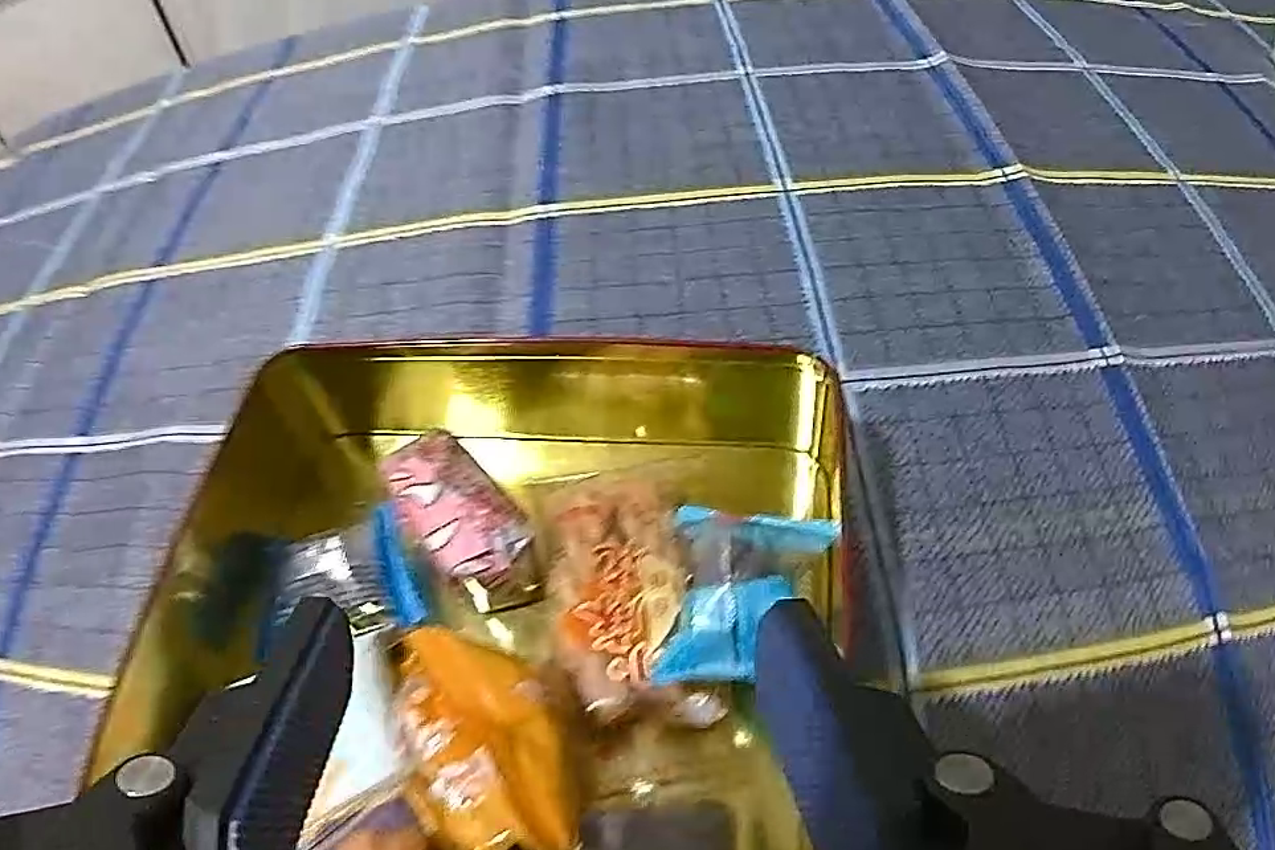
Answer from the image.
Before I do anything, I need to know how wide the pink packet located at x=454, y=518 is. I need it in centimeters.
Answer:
2.8 centimeters
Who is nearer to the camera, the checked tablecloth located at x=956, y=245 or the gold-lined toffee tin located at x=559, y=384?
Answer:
the gold-lined toffee tin
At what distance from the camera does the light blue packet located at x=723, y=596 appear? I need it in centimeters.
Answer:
18.2 centimeters
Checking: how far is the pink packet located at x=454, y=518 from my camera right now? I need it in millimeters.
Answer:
219 millimeters
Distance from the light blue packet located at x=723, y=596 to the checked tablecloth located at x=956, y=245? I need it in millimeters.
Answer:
198 millimeters
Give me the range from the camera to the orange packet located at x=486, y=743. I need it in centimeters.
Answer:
16.7 centimeters
